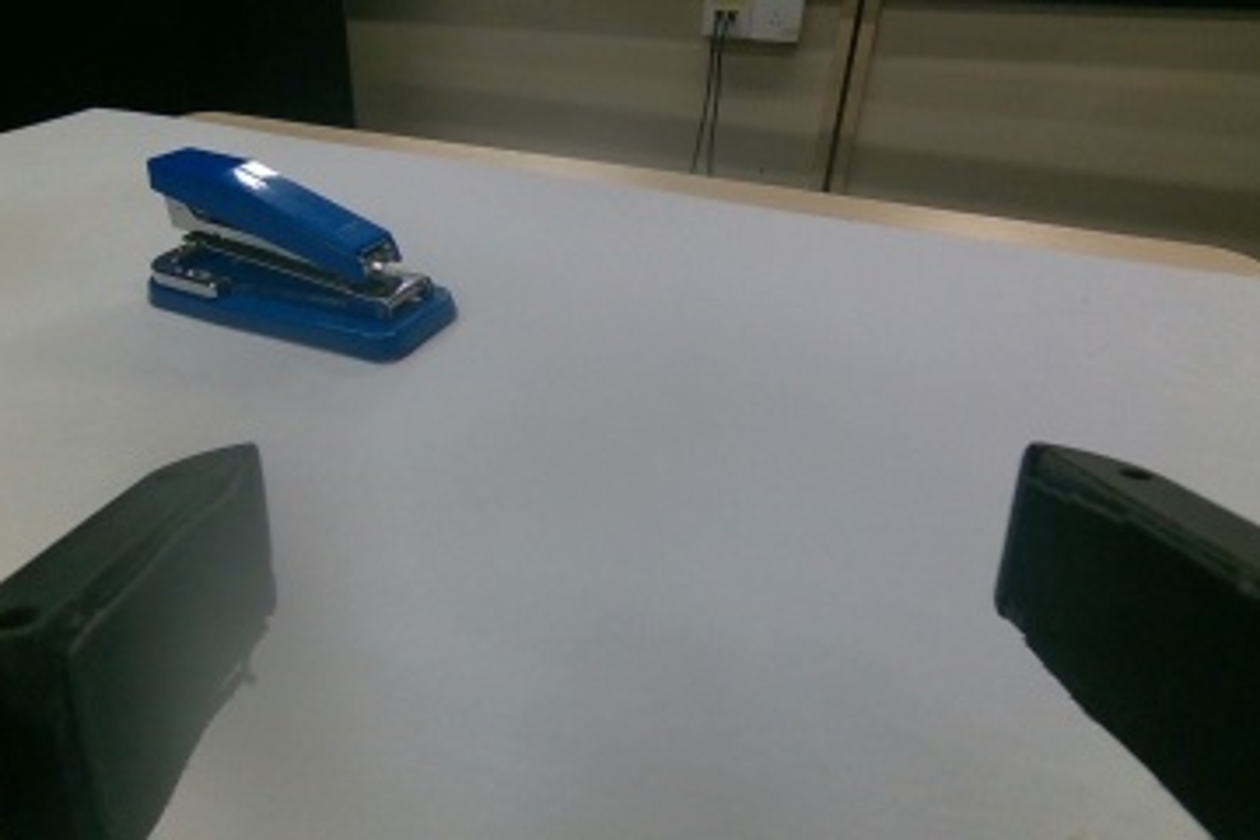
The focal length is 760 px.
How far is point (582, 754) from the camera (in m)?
0.155
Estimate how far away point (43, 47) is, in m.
0.863
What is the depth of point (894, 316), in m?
0.304
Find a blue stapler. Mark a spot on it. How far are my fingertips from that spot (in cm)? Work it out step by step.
Where the fingertips would meet: pixel (622, 463), depth ≈ 11.2 cm
Blue stapler: pixel (281, 271), depth ≈ 29.9 cm
Ahead = object depth − fingertip depth = 29.9 − 11.2 = 18.7 cm
Right of the fingertips ≈ -11.9 cm
Down from the fingertips ≈ -6.5 cm
Distance = √(ahead² + right² + down²) = √(18.7² + (-11.9)² + (-6.5)²) = 23.1 cm
